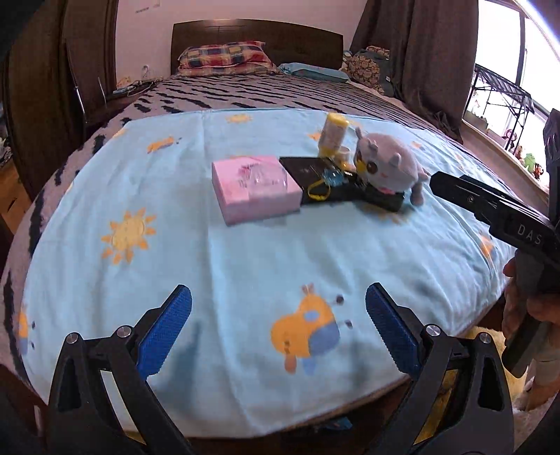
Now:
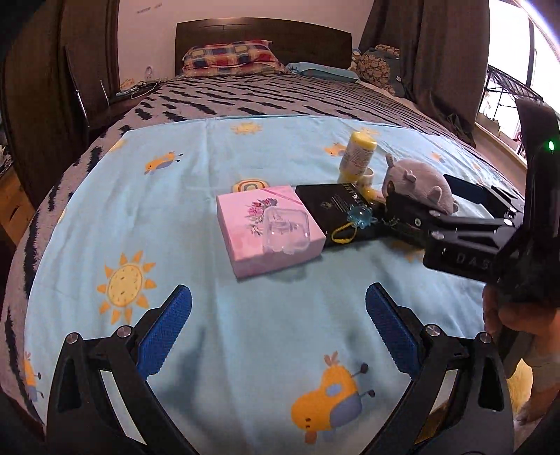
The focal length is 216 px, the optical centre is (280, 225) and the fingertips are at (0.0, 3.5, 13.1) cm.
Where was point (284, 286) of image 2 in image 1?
[267, 229]
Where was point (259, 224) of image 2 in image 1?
[247, 180]
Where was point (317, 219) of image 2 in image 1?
[296, 179]
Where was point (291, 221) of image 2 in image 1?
[273, 178]
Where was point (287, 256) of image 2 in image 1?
[269, 202]
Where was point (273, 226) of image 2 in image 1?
[257, 180]
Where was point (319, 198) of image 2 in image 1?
[298, 166]
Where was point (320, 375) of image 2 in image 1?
[298, 301]
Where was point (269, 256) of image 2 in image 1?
[254, 202]
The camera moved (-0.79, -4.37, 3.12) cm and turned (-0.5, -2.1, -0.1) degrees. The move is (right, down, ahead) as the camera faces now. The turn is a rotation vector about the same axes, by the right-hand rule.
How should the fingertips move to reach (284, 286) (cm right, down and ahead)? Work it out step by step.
Same point in image 1: (267, 229)
Lens distortion: small
With the camera's turn undone = (267, 229) rotated by (0.5, 2.1, 0.1) degrees = (275, 227)
Parallax in y = 227 - 286 = -59 px
Pixels from centre = 227 - 225 = 2 px
Depth = (focal length * move down - pixels from centre * move ahead) / parallax = (216 * (-4.37) - 2 * 3.12) / (-59) = (-943.92 - 6.24) / (-59) = -950.16 / (-59) = 16.1 cm
Right of the camera = (x - centre x) * depth / focal length = (284 - 280) * 16.1 / 216 = 0.3 cm
Down from the camera = (y - centre y) * depth / focal length = (286 - 225) * 16.1 / 216 = 4.5 cm
From the fingertips = (right, down, depth) - fingertips = (0.3, 4.5, 16.1) - (0.0, 3.5, 13.1) = (0.3, 1.0, 3.0) cm
Would closing now pinch that exact spot? no
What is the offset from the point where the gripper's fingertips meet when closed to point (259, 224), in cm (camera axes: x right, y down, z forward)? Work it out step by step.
Same point in image 1: (247, 180)
Lens distortion: small
With the camera's turn undone = (247, 180) rotated by (0.5, 2.1, 0.1) degrees = (255, 178)
Parallax in y = 178 - 224 = -46 px
Pixels from centre = 178 - 225 = -47 px
Depth = (focal length * move down - pixels from centre * move ahead) / parallax = (216 * (-4.37) - (-47) * 3.12) / (-46) = (-943.92 - (-146.64)) / (-46) = -797.28 / (-46) = 17.3 cm
Right of the camera = (x - centre x) * depth / focal length = (259 - 280) * 17.3 / 216 = -1.7 cm
Down from the camera = (y - centre y) * depth / focal length = (224 - 225) * 17.3 / 216 = -0.1 cm
From the fingertips = (right, down, depth) - fingertips = (-1.7, -0.1, 17.3) - (0.0, 3.5, 13.1) = (-1.7, -3.6, 4.2) cm
Would closing now pinch that exact spot? no
